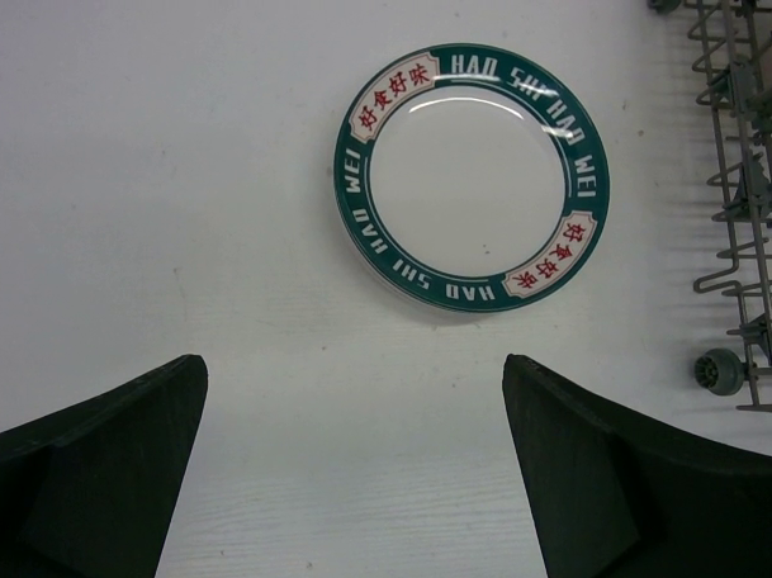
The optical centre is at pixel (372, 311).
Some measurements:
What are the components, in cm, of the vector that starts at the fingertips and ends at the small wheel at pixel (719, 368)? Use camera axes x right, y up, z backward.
[26.0, -2.6, -21.0]
